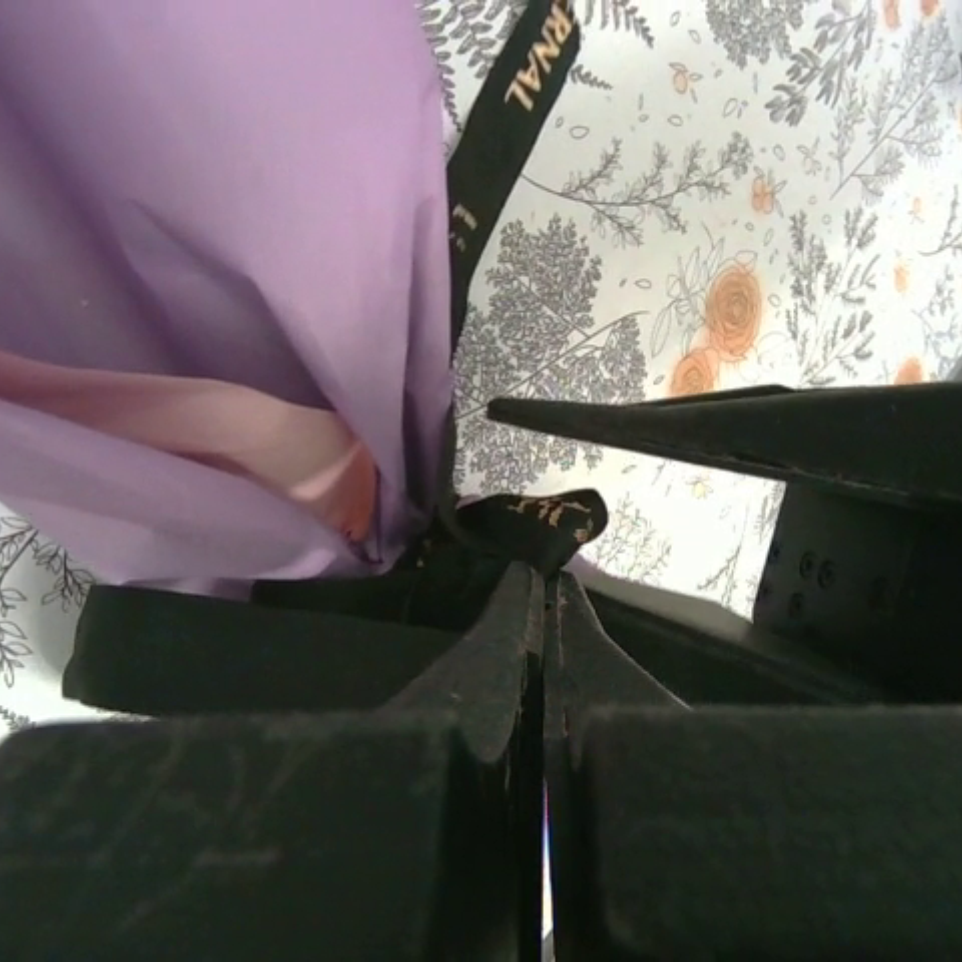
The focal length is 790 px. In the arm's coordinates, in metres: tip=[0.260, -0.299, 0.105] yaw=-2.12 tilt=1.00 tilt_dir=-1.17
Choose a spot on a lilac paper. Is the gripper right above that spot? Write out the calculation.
Lilac paper: at (191, 189)
Spot straight below the gripper: (458, 558)
Offset right in the picture: about -0.049 m
Offset up in the picture: about 0.072 m
Picture right, in the arm's axes = (cos(yaw), sin(yaw)) = (cos(-2.12), sin(-2.12)) = (-0.522, -0.853)
Picture up, in the arm's axes = (-sin(yaw), cos(yaw)) = (0.853, -0.522)
Move = offset right * picture right + offset up * picture up = -0.049 * (-0.522, -0.853) + 0.072 * (0.853, -0.522) = (0.087, 0.004) m
Target = tip + move = (0.260, -0.299) + (0.087, 0.004) = (0.347, -0.295) m
Distance to move = sqrt(0.087^2 + 0.004^2) = 0.087 m
Lined up (within 0.02 m)? 0.087 >= 0.02, so no
